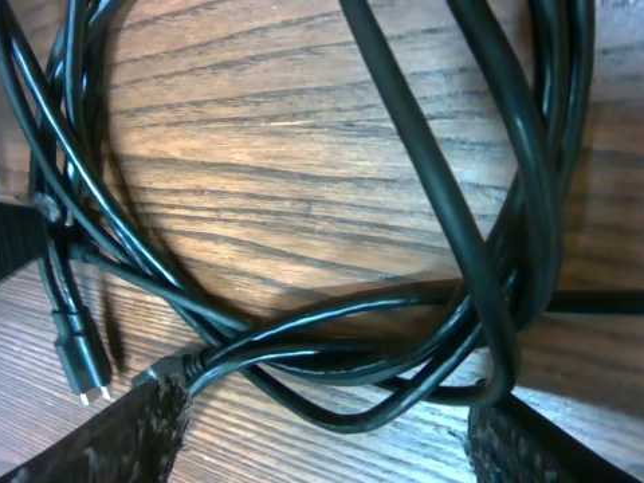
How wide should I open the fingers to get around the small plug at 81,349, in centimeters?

roughly 1.5 centimeters

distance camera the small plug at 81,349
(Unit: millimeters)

roughly 157 millimeters

